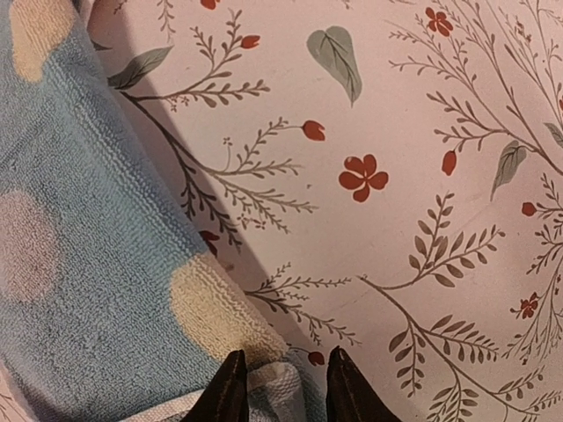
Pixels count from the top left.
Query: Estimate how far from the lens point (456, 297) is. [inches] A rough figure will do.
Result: The camera is 4 inches from point (456, 297).
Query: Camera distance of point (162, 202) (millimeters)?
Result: Maybe 90 millimeters.
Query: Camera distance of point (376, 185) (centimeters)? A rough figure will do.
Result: Point (376, 185) sits about 10 centimeters away.
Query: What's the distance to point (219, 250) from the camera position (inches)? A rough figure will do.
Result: Depth: 4 inches.
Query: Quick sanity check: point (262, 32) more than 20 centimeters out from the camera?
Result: no
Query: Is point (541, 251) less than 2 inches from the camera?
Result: no
